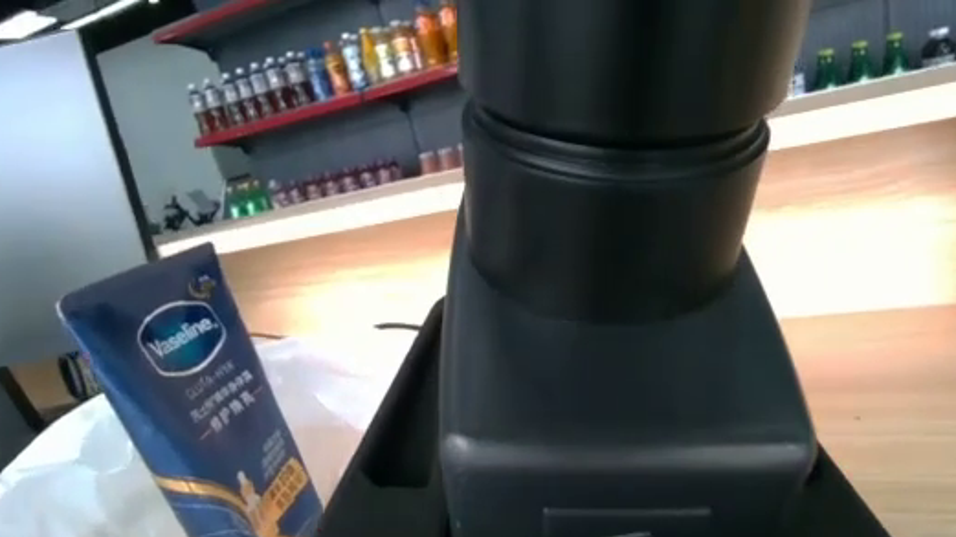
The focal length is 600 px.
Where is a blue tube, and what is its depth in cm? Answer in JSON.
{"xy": [153, 319], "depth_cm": 23.1}
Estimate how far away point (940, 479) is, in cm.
30.8
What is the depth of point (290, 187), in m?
2.509
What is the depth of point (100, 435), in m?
0.272
